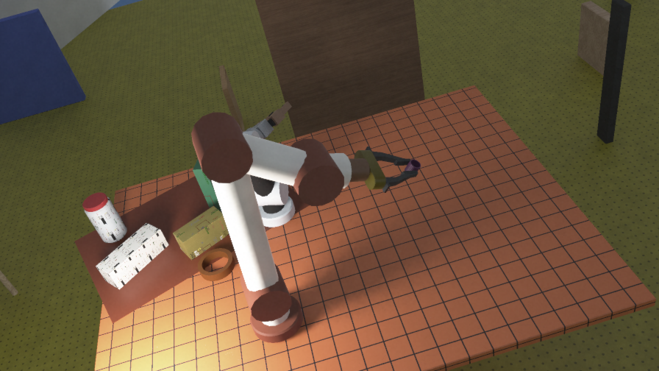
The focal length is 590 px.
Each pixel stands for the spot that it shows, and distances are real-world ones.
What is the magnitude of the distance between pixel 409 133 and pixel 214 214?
0.691 m

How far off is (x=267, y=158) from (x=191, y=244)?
0.646 metres

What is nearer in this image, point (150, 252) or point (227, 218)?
point (227, 218)

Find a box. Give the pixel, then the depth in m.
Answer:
(132,255), 1.673 m

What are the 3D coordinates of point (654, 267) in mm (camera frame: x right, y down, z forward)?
(1256, 317, 2286)

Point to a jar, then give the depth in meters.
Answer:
(104,217), 1.763 meters

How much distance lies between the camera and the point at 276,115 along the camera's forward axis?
5.829ft

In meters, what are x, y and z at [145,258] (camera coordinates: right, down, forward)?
(-0.532, 0.212, 1.714)

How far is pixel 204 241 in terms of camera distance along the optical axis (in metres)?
1.704

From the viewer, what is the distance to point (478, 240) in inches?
60.73

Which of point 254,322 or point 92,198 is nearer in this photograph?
point 254,322

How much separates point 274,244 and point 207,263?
197 mm

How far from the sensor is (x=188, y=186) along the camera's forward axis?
77.67 inches

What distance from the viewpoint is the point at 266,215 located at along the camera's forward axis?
5.677 ft

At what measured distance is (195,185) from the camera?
77.63 inches

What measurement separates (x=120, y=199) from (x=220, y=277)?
0.591 meters

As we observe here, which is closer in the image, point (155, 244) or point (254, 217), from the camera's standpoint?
point (254, 217)

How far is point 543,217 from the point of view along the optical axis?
1.557 metres

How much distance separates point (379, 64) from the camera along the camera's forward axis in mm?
2871
